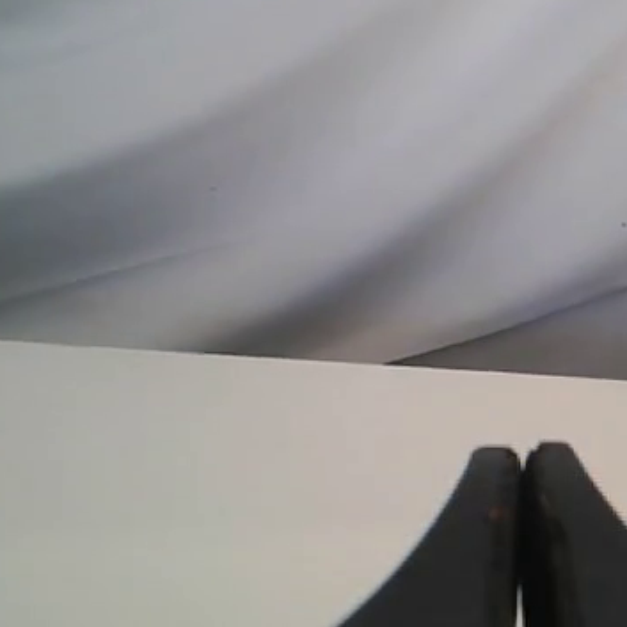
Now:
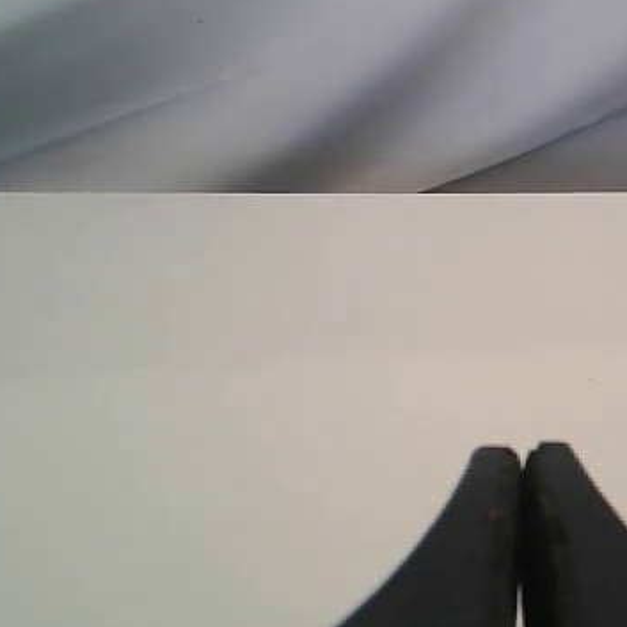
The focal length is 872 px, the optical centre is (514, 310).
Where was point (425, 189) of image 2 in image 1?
[409, 357]
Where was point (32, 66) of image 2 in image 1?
[44, 218]
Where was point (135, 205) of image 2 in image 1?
[128, 361]
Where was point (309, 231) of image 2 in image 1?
[296, 399]
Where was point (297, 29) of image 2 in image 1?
[303, 202]
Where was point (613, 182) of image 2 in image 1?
[592, 362]
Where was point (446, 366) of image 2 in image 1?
hidden
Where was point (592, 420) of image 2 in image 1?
hidden
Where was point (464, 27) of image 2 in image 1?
[460, 211]
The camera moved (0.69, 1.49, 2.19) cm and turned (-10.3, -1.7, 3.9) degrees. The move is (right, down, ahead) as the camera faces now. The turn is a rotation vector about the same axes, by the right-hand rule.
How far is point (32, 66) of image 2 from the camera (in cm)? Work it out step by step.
Same point in image 1: (44, 218)
Lens distortion: too large to triangulate
Depth: about 84.7 cm
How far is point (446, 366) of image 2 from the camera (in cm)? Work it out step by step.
Same point in image 1: hidden, so can't triangulate
Depth: about 48.1 cm
